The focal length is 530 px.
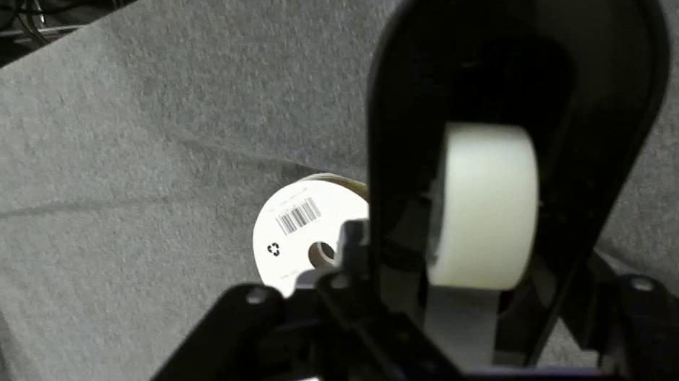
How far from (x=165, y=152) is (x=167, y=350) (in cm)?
16.8

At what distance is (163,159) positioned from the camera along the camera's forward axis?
0.398 meters

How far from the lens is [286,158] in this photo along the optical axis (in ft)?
1.169

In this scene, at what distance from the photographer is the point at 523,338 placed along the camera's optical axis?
15.4 centimetres

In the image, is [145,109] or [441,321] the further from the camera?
[145,109]

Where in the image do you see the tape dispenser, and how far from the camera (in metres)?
(487,209), 0.118 metres

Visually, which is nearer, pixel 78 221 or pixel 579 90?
pixel 579 90

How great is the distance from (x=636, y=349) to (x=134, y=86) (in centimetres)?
37.9

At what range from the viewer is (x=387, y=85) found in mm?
116

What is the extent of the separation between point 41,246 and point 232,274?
0.197 m

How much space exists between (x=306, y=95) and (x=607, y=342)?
10.25 inches

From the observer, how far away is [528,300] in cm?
14.7

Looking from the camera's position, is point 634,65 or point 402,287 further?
point 402,287

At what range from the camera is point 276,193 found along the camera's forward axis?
34.2 centimetres

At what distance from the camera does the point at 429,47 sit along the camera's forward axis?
0.112 metres

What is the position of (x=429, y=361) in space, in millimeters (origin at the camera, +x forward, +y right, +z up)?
(88, 15, -29)

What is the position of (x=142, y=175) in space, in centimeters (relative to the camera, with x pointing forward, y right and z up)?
(40.9, -14.9, 1.2)

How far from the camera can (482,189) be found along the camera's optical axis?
0.118 m
